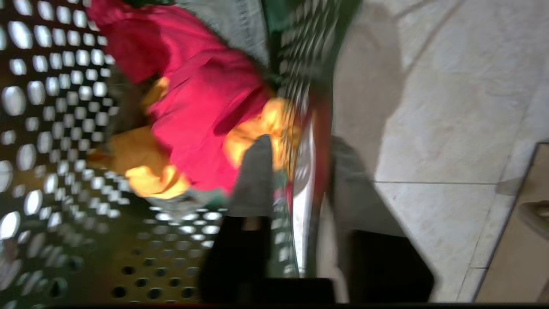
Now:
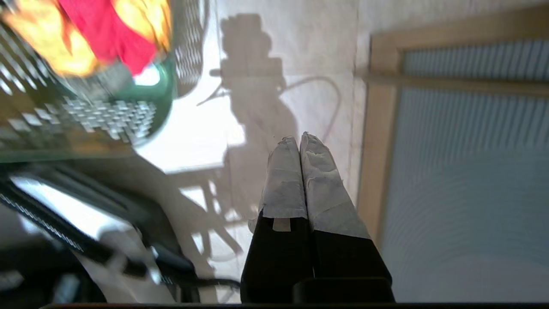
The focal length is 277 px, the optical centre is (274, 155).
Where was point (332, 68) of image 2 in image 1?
[468, 179]
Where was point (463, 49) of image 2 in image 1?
out of view
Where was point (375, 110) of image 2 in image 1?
[518, 238]
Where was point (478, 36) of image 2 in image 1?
out of view
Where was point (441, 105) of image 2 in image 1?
out of view
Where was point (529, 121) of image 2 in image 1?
out of view
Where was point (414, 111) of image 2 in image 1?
out of view
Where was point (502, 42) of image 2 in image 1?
out of view
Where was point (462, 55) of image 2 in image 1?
out of view
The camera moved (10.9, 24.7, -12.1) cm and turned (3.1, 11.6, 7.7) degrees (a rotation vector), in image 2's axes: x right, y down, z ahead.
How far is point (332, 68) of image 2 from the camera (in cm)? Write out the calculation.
Same point in image 1: (468, 179)
Lens distortion: small
Without the rotation = (468, 179) rotated by (-3.1, -11.6, -7.7) degrees = (397, 171)
Parallax in y = 171 − 68 = 103 px
Pixels from centre = 171 − 155 = 16 px
Depth = (focal length × move down − pixels from centre × move ahead) / parallax = (277 × 24.7 − 16 × (-12.1)) / 103 = (6841.9 − (-193.6)) / 103 = 7035.5 / 103 = 68.3 cm
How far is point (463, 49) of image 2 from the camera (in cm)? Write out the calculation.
Same point in image 1: out of view, so can't triangulate
Estimated depth ≈ 45.2 cm
